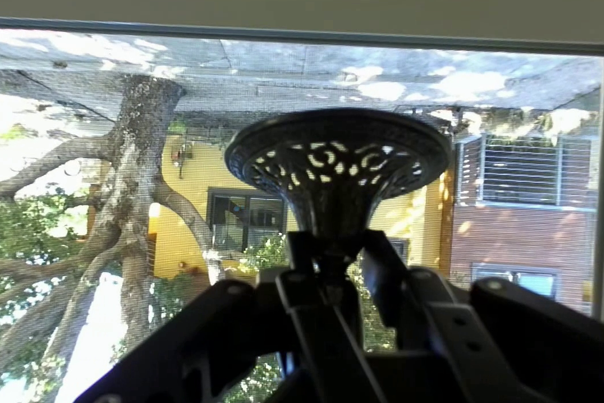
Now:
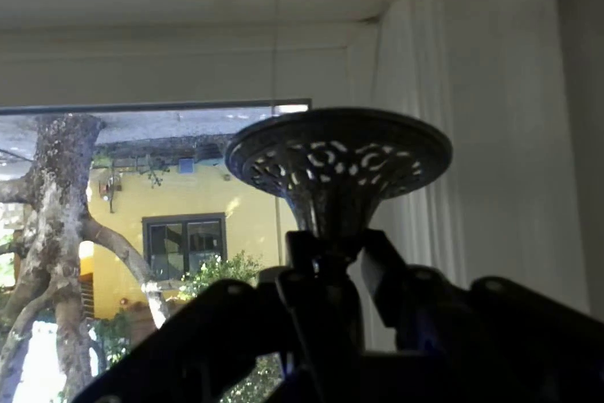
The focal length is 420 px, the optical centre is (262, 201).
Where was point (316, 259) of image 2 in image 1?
on the gripper
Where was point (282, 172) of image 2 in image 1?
moved
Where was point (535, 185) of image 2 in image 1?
out of view
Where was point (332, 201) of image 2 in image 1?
moved
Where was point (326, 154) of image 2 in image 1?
moved
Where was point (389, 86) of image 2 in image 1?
out of view
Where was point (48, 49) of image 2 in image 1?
out of view
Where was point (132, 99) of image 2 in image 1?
[377, 31]
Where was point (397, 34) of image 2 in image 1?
out of view
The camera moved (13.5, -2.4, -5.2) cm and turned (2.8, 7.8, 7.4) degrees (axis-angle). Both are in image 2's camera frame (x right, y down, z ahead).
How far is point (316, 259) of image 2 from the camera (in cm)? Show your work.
In image 1: it moves with the camera, so can't triangulate
Estimated depth ~ 14.9 cm
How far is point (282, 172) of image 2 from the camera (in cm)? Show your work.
In image 1: it moved, so can't triangulate
Estimated depth ~ 15.7 cm
